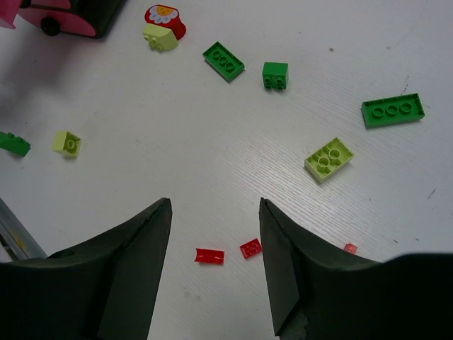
If the dark green brick at column 403, row 109 tows the small green lego at column 333, row 157 behind it, which way is the pair heading in the image, right or left? Return JSON.
=> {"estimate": "right"}
Which side should I shove the small green lego at column 333, row 157 from, left or right, so it slides out of the frame across the closer side edge? Return JSON.
=> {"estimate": "left"}
To centre the dark green brick at column 403, row 109 in the shot, which way should the camera pan, left or right? Return JSON.
=> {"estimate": "right"}
